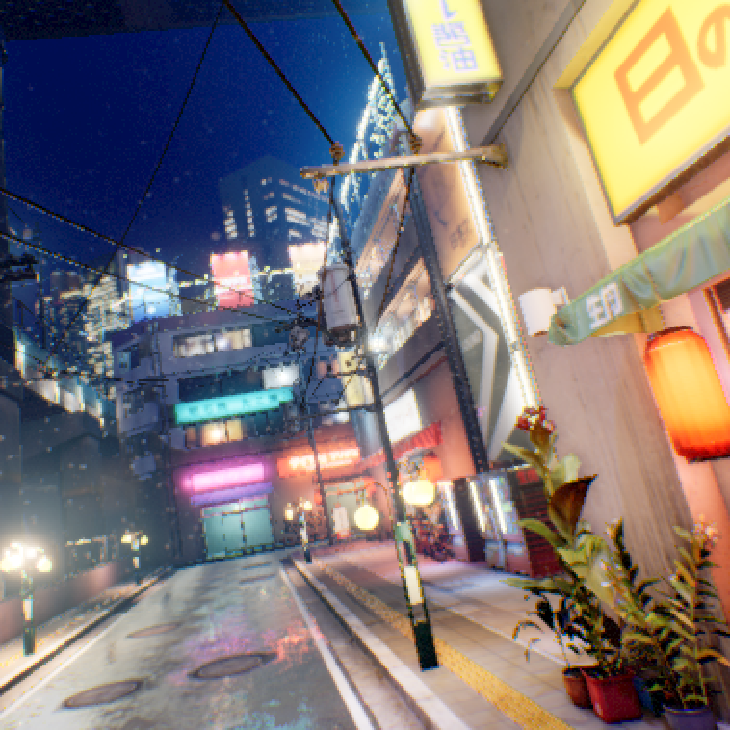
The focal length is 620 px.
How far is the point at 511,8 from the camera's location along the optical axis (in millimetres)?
6168

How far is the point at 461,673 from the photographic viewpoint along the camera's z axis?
23.9ft

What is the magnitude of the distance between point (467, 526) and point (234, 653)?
22.4ft

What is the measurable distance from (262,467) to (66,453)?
12.0 meters

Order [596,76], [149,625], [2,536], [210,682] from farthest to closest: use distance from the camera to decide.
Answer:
[2,536], [149,625], [210,682], [596,76]

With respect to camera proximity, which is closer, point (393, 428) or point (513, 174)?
point (513, 174)

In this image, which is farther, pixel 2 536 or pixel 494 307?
pixel 2 536

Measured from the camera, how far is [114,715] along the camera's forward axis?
8599 mm

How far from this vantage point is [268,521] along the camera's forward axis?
138 feet

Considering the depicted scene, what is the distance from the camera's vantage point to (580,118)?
5632 millimetres

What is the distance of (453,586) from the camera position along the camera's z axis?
12969 millimetres

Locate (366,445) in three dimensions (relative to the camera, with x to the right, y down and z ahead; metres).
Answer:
(-0.05, 3.87, 30.29)

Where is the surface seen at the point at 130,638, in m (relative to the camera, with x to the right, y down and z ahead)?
(-5.67, 6.51, 14.69)

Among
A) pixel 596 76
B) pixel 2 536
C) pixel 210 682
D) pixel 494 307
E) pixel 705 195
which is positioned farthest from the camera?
pixel 2 536

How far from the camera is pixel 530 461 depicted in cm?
614

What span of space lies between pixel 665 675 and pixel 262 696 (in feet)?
17.7

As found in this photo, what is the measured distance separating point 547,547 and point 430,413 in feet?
28.1

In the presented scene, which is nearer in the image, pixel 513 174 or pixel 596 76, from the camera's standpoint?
pixel 596 76

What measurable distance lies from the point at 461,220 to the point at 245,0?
2197cm

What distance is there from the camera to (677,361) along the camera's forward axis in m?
4.78

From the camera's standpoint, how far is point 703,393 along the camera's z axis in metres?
4.72

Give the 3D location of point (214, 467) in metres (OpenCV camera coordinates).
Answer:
(-9.87, 6.55, 39.61)

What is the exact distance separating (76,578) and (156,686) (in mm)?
15283
